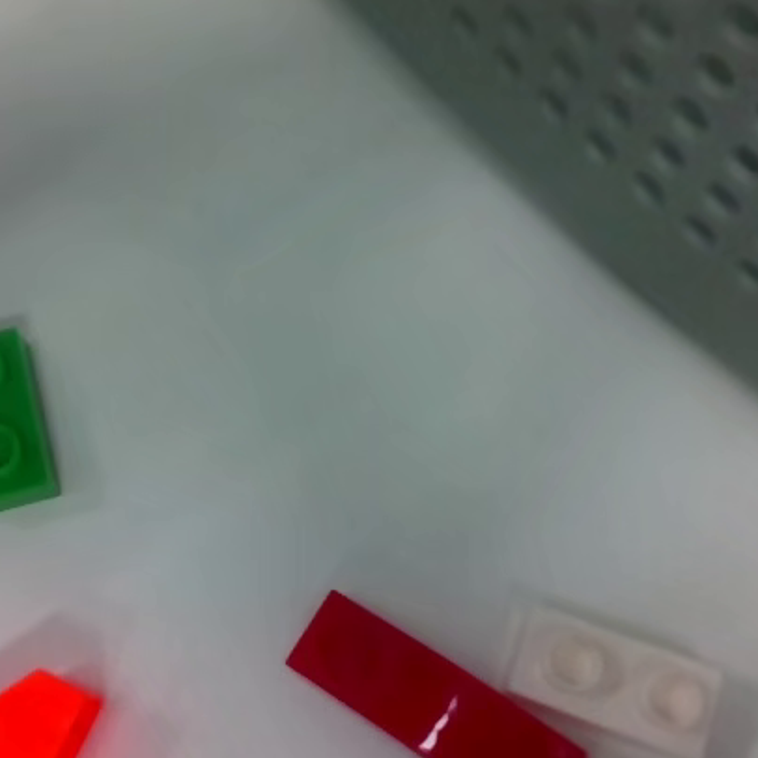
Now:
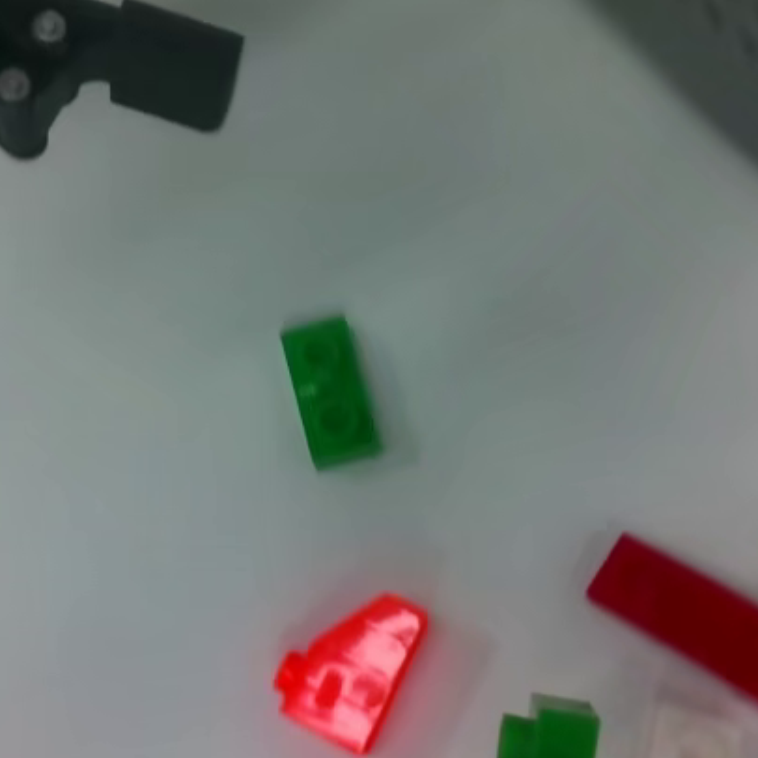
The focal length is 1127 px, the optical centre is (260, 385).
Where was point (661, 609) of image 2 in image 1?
[372, 685]
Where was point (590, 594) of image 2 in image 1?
[291, 664]
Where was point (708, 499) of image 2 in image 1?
[436, 549]
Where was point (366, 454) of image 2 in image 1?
[35, 497]
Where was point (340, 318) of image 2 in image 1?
[12, 330]
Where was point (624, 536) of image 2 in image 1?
[332, 595]
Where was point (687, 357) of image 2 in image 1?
[418, 381]
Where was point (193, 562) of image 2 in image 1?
out of view
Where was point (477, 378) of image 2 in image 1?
[177, 402]
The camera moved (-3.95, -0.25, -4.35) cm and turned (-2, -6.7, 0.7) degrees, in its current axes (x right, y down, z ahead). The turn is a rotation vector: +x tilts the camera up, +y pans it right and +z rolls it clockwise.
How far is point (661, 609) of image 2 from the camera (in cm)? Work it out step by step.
Same point in image 1: (372, 685)
Lens distortion: small
Without the rotation = (372, 685) rotated by (2, 6.7, -0.7) degrees = (509, 646)
Parallax in x = 509 - 661 = -152 px
Pixels from centre = 509 - 260 = 249 px
Depth = (focal length * move right - pixels from centre * move ahead) / parallax = (1127 * (-3.95) - 249 * (-4.35)) / (-152) = (-4451.65 - (-1083.15)) / (-152) = -3368.5 / (-152) = 22.2 cm
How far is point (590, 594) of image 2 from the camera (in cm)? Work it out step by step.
Same point in image 1: (291, 664)
Lens distortion: small
Without the rotation = (291, 664) rotated by (2, 6.7, -0.7) degrees = (426, 624)
Parallax in x = 426 - 590 = -164 px
Pixels from centre = 426 - 260 = 166 px
Depth = (focal length * move right - pixels from centre * move ahead) / parallax = (1127 * (-3.95) - 166 * (-4.35)) / (-164) = (-4451.65 - (-722.1)) / (-164) = -3729.55 / (-164) = 22.7 cm
